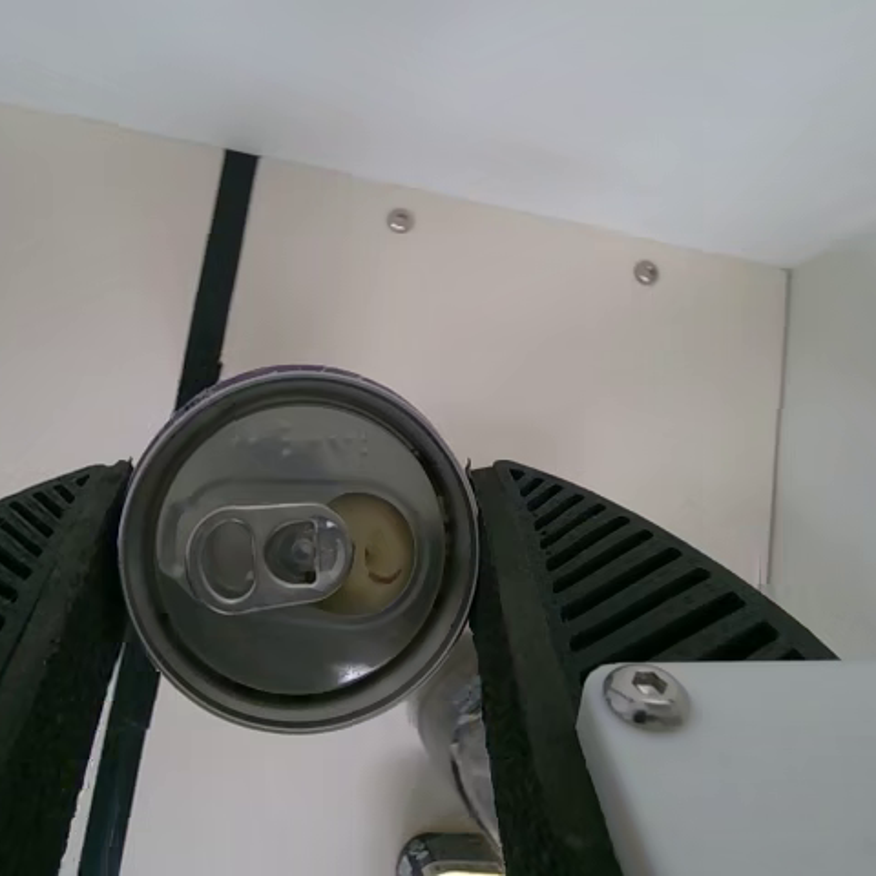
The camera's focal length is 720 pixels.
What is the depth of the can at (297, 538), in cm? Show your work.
Physical span ≈ 5.4 cm
Endpoints: (297, 367), (297, 732)
Span in pixels = 732 − 367 = 365 px
Distance = focal length × physical span / span in pixels = 720 × 5.4 / 365 = 10.7 cm
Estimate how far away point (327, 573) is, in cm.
10.4
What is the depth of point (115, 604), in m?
0.107
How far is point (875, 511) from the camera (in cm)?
32.3
